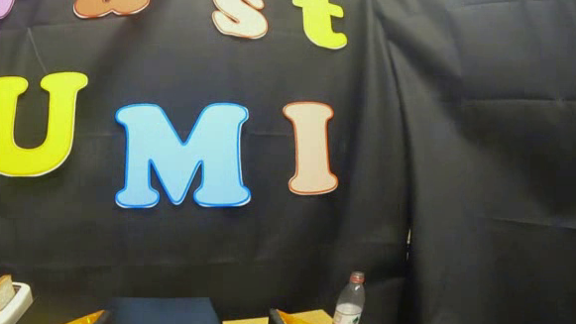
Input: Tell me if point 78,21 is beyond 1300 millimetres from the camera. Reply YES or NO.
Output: NO.
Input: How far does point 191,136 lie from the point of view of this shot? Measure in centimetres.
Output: 77.5 centimetres.
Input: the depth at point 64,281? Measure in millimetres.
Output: 590 millimetres.
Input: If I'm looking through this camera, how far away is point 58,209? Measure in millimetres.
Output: 605 millimetres.
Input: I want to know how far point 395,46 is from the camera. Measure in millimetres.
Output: 1039 millimetres.
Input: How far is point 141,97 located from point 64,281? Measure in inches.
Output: 22.7 inches.
